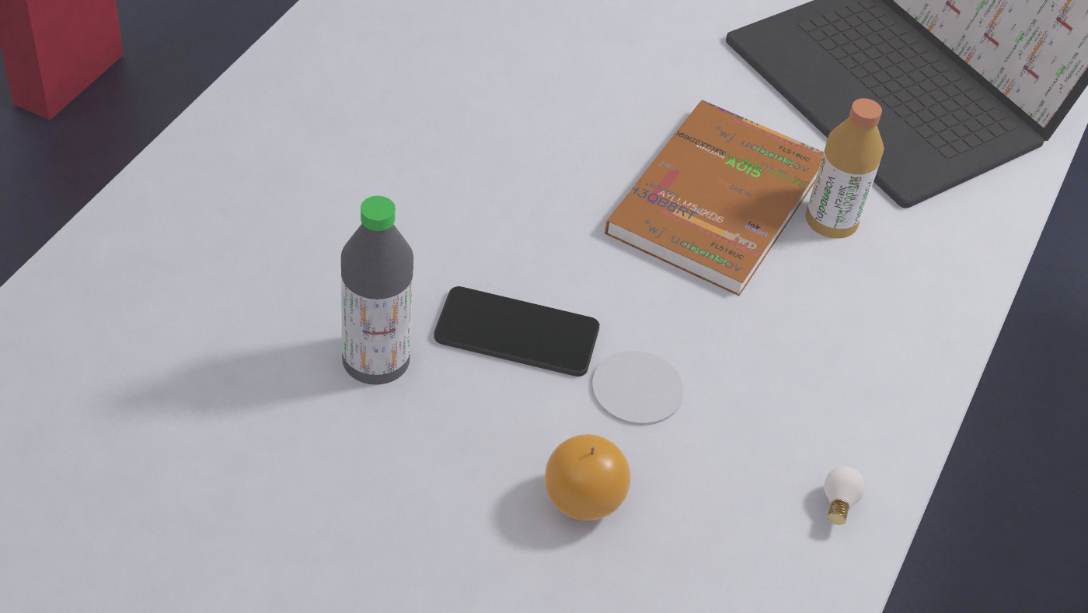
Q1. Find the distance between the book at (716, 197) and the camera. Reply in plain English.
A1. The book at (716, 197) lies at roughly 1.69 metres from the camera.

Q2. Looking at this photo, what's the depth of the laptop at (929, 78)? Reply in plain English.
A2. The estimated depth of the laptop at (929, 78) from the camera is 1.86 metres.

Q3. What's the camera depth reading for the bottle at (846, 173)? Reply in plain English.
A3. The range from the camera to the bottle at (846, 173) is 1.62 metres.

